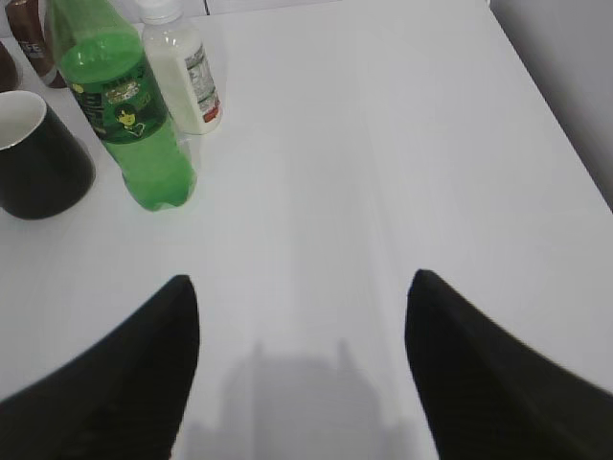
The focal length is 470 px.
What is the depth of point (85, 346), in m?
0.32
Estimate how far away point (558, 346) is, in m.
0.30
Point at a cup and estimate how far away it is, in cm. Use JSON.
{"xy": [45, 167], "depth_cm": 36.3}
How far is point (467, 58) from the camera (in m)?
0.49
